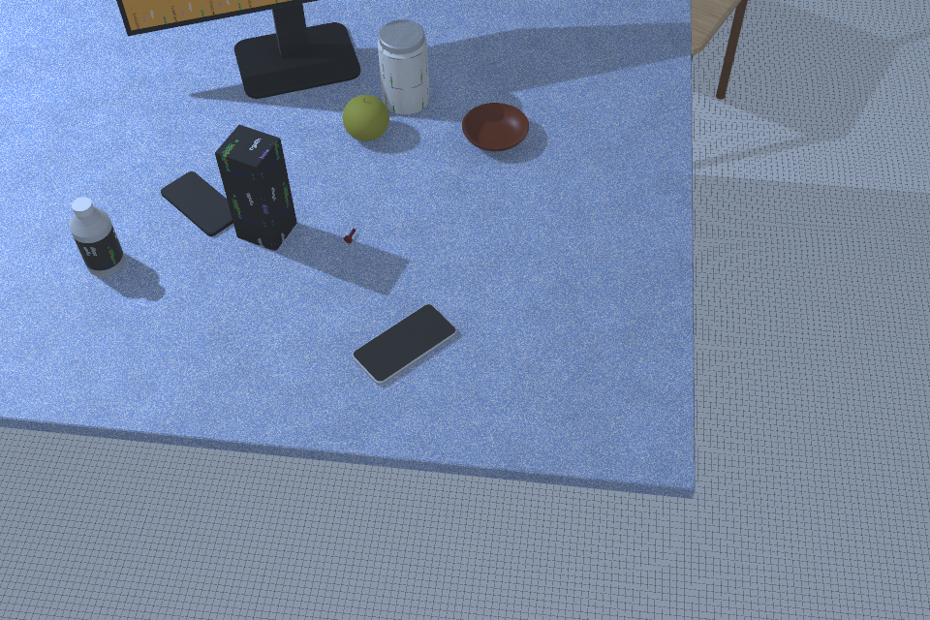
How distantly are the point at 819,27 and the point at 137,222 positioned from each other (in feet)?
8.222

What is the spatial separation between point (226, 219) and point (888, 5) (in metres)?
2.652

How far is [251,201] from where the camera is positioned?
168.2 centimetres

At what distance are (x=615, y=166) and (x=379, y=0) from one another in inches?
25.21

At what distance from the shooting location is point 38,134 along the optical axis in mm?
1938

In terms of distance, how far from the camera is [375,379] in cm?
159.9

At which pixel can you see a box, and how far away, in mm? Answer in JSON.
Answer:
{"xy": [257, 187], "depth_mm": 1648}

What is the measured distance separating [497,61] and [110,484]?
132.3cm

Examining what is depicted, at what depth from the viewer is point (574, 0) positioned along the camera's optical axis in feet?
7.083

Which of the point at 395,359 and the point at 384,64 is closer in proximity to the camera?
the point at 395,359

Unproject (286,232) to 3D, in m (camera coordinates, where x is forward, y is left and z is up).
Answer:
(1.774, 0.294, 0.127)

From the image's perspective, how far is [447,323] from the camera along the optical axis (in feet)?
5.448

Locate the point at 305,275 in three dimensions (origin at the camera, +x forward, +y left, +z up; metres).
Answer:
(1.732, 0.256, 0.055)

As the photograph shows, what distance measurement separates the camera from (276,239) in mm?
1750

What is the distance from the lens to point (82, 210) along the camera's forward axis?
163.6 cm

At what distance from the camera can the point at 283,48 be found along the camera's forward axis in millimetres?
2028

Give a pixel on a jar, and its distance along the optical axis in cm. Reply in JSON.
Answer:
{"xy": [403, 67], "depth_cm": 186.5}

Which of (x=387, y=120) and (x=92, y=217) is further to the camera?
(x=387, y=120)

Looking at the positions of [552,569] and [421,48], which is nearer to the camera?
[421,48]
